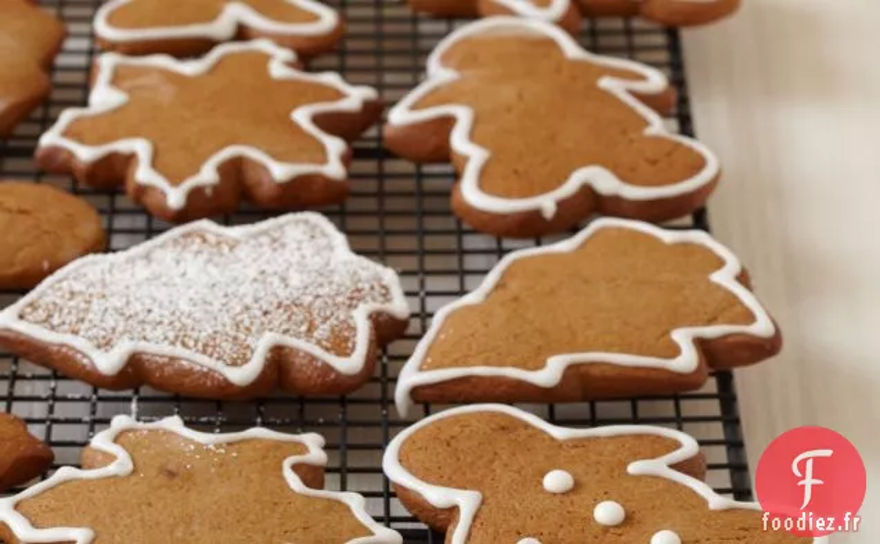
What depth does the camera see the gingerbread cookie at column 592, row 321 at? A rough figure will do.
55 cm.
